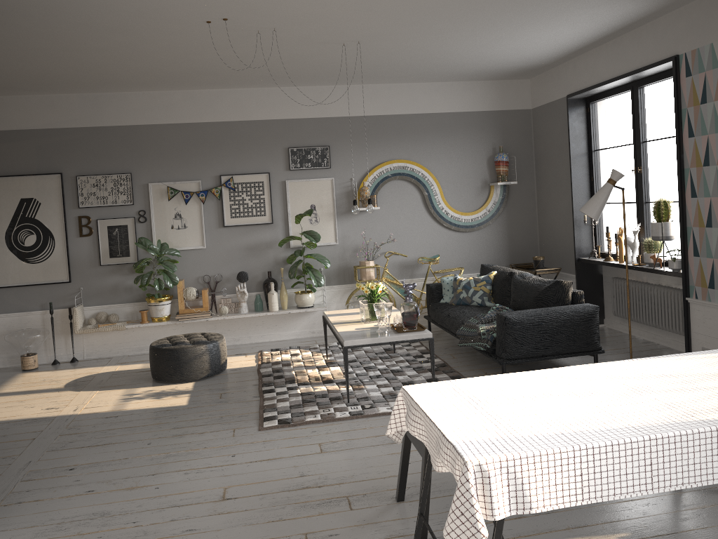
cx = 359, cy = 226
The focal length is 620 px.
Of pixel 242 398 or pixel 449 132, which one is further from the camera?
pixel 449 132

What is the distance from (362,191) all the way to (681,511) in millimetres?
5012

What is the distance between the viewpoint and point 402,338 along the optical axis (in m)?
4.89

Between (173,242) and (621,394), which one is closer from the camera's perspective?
(621,394)

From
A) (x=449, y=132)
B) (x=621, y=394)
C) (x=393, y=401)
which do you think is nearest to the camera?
(x=621, y=394)

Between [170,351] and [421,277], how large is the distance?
10.6 feet

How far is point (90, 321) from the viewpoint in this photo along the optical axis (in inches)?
272

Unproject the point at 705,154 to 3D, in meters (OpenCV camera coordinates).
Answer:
(2.76, -0.58, 4.93)

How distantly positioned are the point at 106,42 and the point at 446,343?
4.39 meters

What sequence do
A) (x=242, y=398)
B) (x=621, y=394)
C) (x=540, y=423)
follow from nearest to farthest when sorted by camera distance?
(x=540, y=423) < (x=621, y=394) < (x=242, y=398)

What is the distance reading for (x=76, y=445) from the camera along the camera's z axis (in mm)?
4350

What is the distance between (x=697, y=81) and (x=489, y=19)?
1.73 meters

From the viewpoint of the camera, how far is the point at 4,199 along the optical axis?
686cm

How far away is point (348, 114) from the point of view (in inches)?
295

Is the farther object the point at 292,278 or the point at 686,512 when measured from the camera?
the point at 292,278

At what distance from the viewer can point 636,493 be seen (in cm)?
192

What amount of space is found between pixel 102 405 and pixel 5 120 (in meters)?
3.58

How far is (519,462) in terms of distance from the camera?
1847 mm

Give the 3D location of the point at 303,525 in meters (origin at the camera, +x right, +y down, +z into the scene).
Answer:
(-0.27, 1.47, 3.06)

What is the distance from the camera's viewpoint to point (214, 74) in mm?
6464

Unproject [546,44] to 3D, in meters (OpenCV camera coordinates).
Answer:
(1.84, -1.79, 6.08)

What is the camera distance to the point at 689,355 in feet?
9.18

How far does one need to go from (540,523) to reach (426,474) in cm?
76
